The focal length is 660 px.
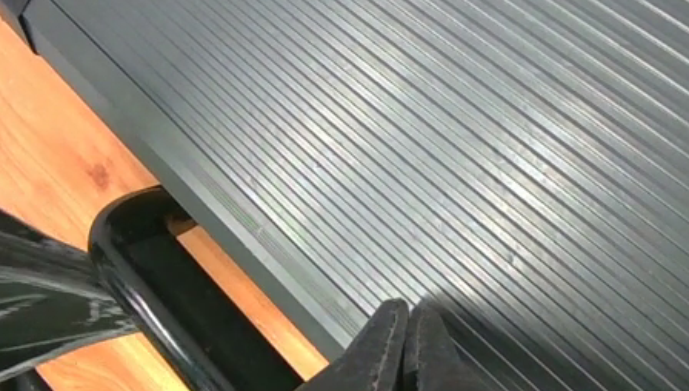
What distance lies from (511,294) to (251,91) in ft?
0.289

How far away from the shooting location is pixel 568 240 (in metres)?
0.133

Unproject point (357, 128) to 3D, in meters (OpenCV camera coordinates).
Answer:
(0.004, -0.016, 0.163)

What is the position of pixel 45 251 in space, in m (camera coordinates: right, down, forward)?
(-0.095, 0.019, 0.227)

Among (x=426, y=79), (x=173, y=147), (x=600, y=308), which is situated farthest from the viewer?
(x=173, y=147)

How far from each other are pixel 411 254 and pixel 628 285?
49mm

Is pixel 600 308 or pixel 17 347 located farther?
pixel 17 347

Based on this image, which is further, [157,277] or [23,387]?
[23,387]

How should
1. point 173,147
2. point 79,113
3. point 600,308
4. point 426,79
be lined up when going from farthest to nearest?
point 79,113 → point 173,147 → point 426,79 → point 600,308

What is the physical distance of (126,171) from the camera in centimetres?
35.5

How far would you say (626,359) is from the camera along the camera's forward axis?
0.409 ft

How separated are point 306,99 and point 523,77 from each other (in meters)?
0.057

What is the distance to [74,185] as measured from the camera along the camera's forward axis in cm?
37.7

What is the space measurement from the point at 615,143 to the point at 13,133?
0.370m

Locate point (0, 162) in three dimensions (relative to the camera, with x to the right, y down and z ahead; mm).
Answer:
(-197, -18, 414)

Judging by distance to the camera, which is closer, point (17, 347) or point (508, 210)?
point (508, 210)

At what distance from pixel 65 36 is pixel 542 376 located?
0.179 m

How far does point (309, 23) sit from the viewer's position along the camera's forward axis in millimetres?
173

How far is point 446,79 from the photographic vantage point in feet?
0.496

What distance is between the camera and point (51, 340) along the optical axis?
23.8cm

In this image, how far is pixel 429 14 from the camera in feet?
0.507

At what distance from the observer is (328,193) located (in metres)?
0.166
